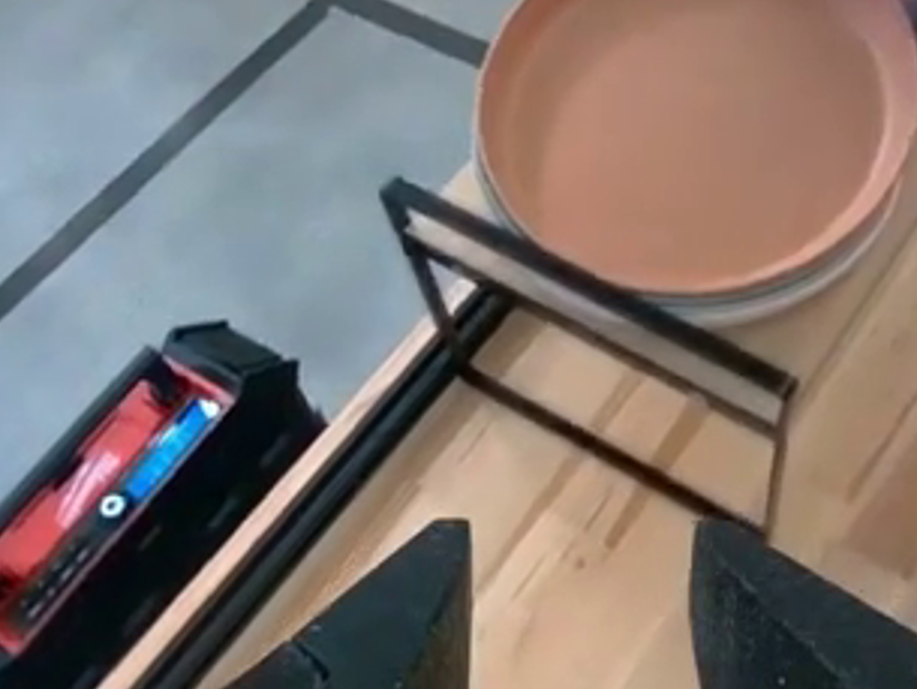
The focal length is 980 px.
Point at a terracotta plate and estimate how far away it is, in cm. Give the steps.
Pixel: (702, 61)
Endpoints: (510, 20), (887, 186)
Span in pixels = √((887 − 510)² + (186 − 20)²) = 412 px
Actual span ≈ 18.3 cm
Distance = focal length × actual span / span in pixels = 980 × 18.3 / 412 = 43.5 cm
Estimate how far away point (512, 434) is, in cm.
56.8
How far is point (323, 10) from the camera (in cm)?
213.9
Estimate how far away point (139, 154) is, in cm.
198.8
